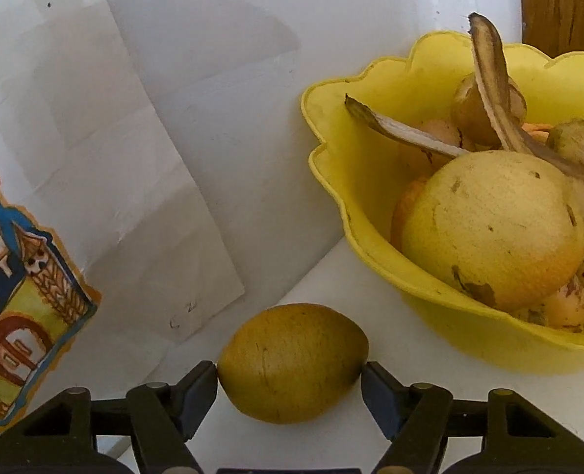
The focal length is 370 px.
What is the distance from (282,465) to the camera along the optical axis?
14.7 centimetres

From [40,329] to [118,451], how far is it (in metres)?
0.083

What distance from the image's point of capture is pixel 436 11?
8.44 inches

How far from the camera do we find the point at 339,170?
14.4 centimetres

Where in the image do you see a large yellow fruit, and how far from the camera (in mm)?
(495,234), 89 mm

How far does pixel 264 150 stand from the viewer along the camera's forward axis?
165 millimetres

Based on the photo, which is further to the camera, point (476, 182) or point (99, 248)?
point (99, 248)

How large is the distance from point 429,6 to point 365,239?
0.215m

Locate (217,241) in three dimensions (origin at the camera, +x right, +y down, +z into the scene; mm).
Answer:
(-33, 2, 163)

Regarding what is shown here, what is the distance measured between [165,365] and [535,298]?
0.162m

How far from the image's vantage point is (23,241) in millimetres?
98

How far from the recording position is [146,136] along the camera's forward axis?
0.122m

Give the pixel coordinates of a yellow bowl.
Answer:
(471, 332)

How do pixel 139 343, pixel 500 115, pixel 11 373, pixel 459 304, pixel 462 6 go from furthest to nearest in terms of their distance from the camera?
pixel 462 6 > pixel 139 343 > pixel 500 115 > pixel 11 373 > pixel 459 304

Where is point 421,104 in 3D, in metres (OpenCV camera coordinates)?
(0.075, -0.079, 0.195)

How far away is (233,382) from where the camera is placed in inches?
5.40

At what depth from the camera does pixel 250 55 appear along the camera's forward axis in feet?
0.464

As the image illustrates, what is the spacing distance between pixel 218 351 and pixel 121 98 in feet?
0.458

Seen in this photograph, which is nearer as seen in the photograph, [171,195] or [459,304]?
[459,304]
